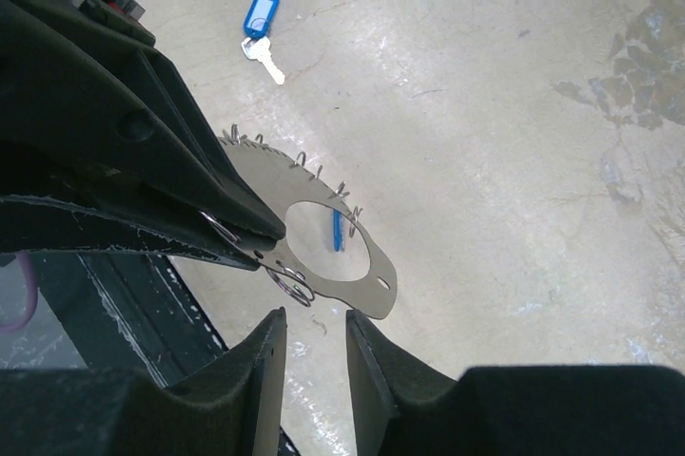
Does reaching the blue-tagged key at x=256, y=23 mean moving the hand left or right?

left

What forward advance puts the fingertips level with the blue-tagged key at x=256, y=23 in centimetres? Number only.

30.1

